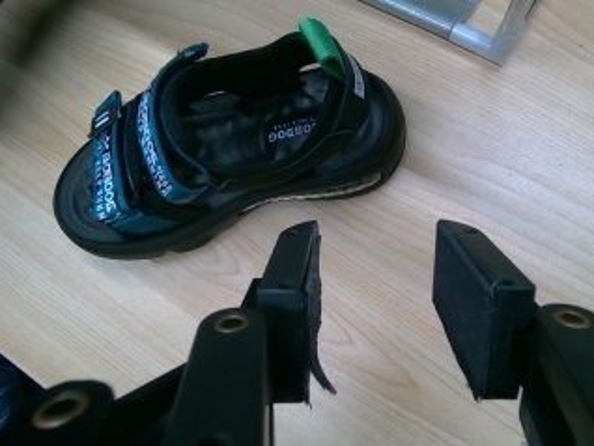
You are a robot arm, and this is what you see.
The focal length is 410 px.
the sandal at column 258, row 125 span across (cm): 8.4
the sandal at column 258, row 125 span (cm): 18.3
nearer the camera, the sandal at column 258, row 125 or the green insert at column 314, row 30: green insert
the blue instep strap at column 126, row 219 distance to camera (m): 0.186
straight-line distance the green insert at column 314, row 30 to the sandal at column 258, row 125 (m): 0.084
